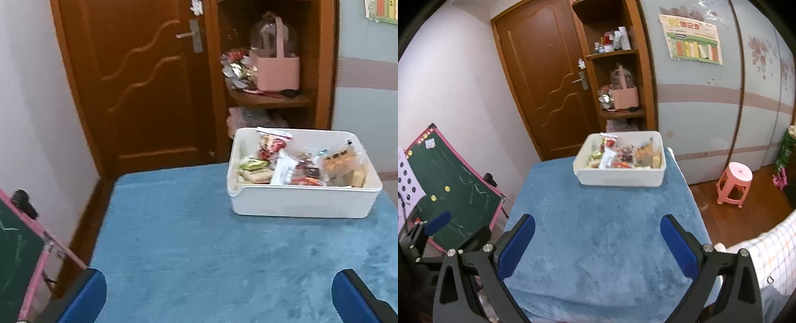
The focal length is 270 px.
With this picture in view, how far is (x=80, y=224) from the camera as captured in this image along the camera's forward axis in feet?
4.820

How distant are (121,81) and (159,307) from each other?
4.577 feet

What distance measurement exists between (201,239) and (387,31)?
967mm

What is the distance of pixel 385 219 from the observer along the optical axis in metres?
0.470

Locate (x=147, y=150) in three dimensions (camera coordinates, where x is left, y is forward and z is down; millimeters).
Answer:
(337, 1763, -79)

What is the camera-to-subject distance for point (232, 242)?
1.608 feet

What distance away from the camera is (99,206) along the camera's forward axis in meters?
1.672

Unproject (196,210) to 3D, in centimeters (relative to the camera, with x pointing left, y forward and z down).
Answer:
(0.6, 57.8, 10.7)

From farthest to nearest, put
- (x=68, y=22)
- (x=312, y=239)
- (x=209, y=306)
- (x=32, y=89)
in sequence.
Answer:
(x=68, y=22), (x=32, y=89), (x=312, y=239), (x=209, y=306)

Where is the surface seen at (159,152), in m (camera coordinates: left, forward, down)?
(0.261, 1.773, -0.060)

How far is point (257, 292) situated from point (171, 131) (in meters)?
1.386

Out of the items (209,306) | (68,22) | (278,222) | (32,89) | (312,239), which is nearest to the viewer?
(209,306)

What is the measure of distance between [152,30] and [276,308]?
56.51 inches

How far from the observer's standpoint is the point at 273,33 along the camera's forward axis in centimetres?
93.2

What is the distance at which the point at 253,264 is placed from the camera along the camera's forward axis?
17.35 inches

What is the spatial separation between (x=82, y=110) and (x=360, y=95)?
60.06 inches

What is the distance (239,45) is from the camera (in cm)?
137.9

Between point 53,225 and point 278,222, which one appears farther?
point 53,225

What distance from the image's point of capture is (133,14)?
1.309m

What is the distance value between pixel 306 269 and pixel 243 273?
0.111 meters

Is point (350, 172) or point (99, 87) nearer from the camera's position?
point (350, 172)

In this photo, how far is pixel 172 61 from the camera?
1.458 m

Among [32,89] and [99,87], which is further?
[99,87]
